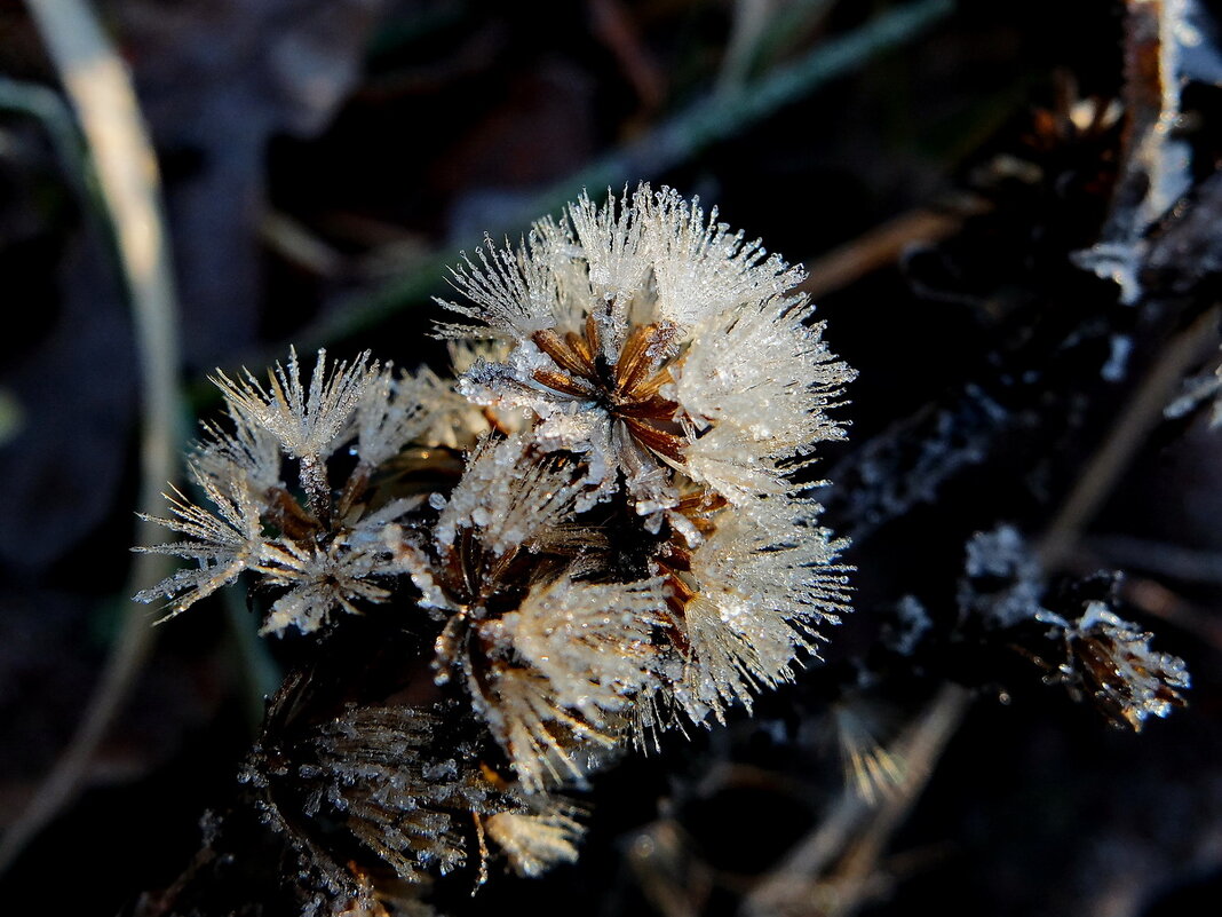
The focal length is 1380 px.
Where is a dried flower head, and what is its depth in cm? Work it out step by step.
Position in the image: (653, 347)
Endpoints: (460, 267), (841, 428)
Span in the image = √((841 - 460)² + (428 - 267)²) = 414 px
Physical span ≈ 1.5 cm
Depth = focal length × physical span / span in the image = 1380 × 1.5 / 414 = 5.0 cm
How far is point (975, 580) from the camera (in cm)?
6.1
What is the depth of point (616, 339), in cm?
5.0
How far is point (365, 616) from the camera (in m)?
0.05
